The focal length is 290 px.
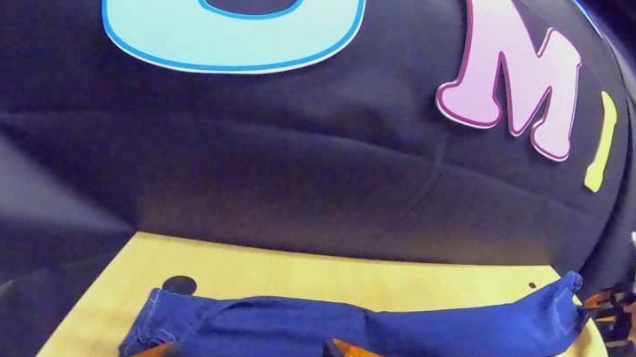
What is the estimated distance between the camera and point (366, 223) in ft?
1.491

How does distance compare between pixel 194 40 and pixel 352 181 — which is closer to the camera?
pixel 194 40

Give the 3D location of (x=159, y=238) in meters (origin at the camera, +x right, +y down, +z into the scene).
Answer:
(-0.297, 0.125, 0.461)

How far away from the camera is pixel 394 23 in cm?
26.8

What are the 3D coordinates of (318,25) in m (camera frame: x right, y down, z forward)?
(0.011, -0.182, 0.258)

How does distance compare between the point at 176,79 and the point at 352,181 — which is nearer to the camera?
the point at 176,79

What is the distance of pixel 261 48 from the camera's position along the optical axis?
10.39 inches

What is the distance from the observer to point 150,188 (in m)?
0.373

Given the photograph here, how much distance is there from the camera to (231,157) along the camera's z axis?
0.353 m

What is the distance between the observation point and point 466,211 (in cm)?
45.2

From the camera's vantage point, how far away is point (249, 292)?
15.59 inches

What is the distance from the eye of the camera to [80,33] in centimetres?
21.0

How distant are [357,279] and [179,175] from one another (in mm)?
359

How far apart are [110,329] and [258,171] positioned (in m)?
0.326

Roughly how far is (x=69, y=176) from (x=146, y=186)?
14.7cm

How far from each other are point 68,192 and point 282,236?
1.273 ft

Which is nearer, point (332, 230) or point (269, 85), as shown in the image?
point (269, 85)

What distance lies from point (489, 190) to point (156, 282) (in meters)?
0.577

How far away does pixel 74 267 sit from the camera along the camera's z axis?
1.218ft

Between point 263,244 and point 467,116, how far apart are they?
399 mm

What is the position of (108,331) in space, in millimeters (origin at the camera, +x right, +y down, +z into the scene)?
(-267, 226, 244)
